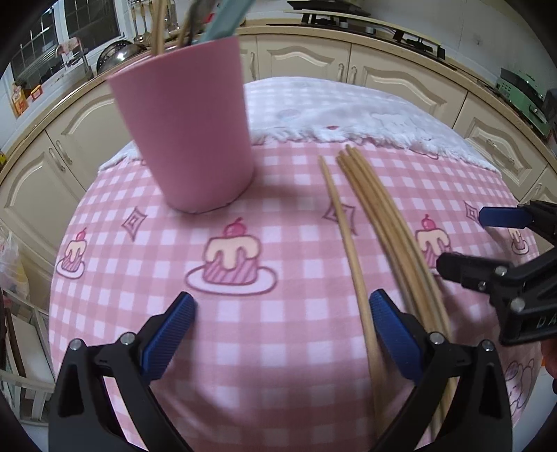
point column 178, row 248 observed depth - 13.1 centimeters
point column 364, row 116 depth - 22.0 centimeters
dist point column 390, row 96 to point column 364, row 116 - 12.5 centimeters
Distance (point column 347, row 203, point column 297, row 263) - 5.9 centimeters
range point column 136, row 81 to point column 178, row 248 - 10.5 centimeters
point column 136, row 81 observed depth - 6.2 centimeters
